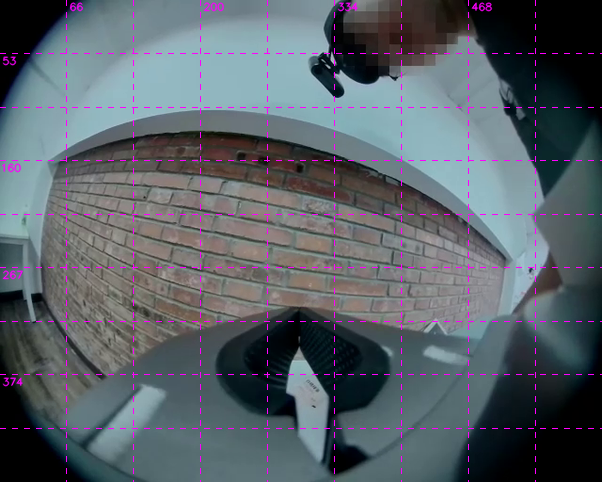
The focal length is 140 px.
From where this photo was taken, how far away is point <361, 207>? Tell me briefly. About 44.7 cm from the camera.
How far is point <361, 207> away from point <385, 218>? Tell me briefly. Straight line: 10.4 cm.
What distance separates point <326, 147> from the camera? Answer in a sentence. It's roughly 37.0 cm from the lens.
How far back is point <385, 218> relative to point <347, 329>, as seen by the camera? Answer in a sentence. My estimate is 39.6 cm.
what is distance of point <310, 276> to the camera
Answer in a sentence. The camera is 40.7 cm from point <310, 276>.
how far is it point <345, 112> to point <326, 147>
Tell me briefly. About 11.6 cm.
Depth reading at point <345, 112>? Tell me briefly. Approximately 30.8 cm.
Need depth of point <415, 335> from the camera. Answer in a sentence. It's roughly 4.8 cm from the lens.
